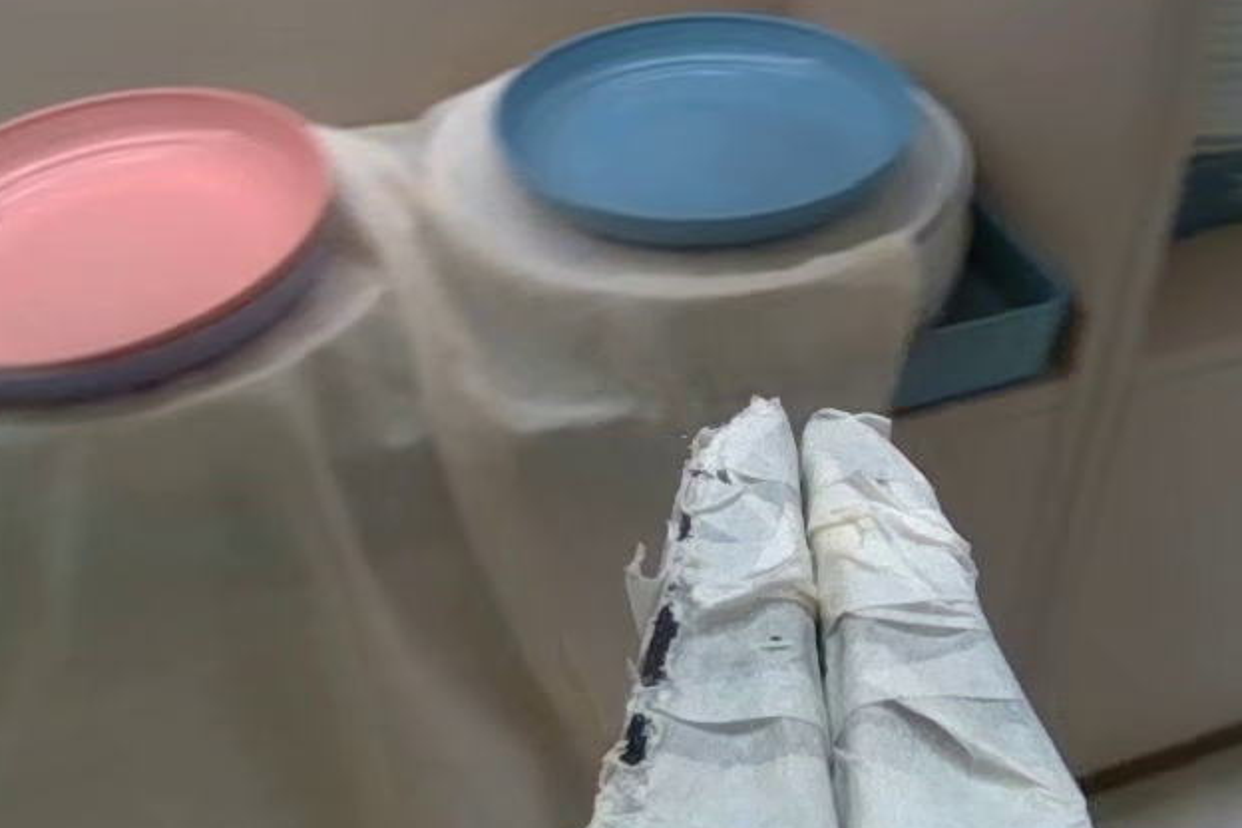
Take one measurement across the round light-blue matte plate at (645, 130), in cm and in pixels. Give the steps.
True span ≈ 19.6 cm
Edge pixels: (496, 130), (914, 130)
Span in the image = 914 - 496 = 418 px
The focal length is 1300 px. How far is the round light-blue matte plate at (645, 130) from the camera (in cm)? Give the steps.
Distance = focal length × true span / span in the image = 1300 × 19.6 / 418 = 61.0 cm
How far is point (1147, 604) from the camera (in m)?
0.763
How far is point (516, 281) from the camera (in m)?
0.540
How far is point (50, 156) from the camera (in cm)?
58.6
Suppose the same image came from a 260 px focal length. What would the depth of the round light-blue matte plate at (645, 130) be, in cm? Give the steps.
Distance = focal length × true span / span in the image = 260 × 19.6 / 418 = 12.2 cm
